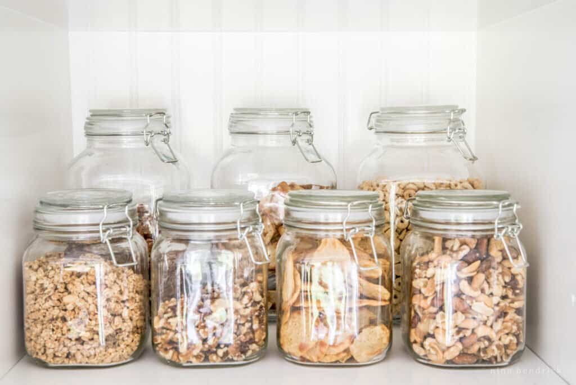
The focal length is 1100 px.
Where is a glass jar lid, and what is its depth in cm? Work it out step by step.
Position in the image: (462, 209)
Edge pixels: (405, 209), (518, 207)
Span in the image = sqrt((518 - 405)^2 + (209 - 207)^2) = 113 px
Actual span: about 10.3 cm
Distance = focal length * actual span / span in the image = 1100 * 10.3 / 113 = 100.3 cm
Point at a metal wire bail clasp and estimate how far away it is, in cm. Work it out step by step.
Position in the image: (510, 233)
Edge pixels: (502, 200), (519, 268)
Span in the image = sqrt((519 - 502)^2 + (268 - 200)^2) = 70 px
Actual span: about 6.3 cm
Distance = focal length * actual span / span in the image = 1100 * 6.3 / 70 = 99.0 cm
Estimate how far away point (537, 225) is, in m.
1.046
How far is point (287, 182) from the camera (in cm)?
114.8
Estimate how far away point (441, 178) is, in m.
1.137
